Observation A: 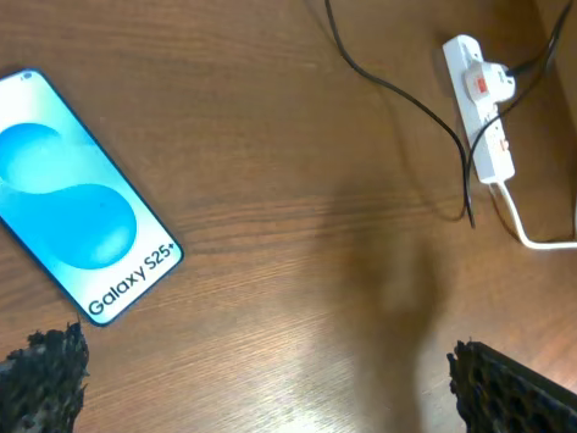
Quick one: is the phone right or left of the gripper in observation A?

Left.

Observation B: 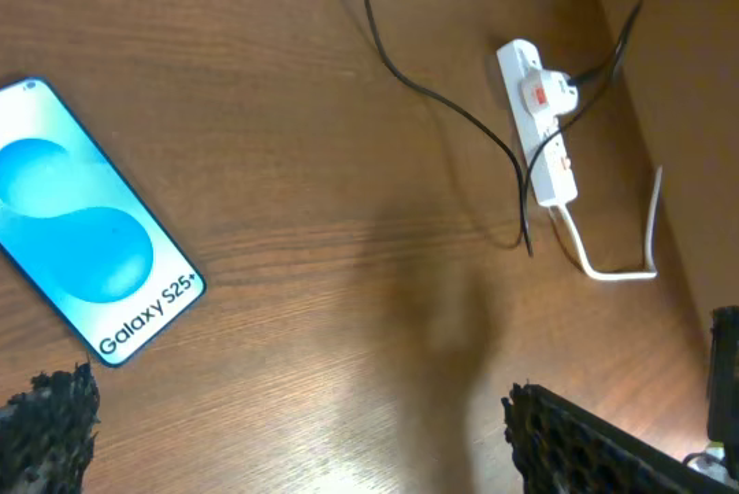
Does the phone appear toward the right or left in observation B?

Left.

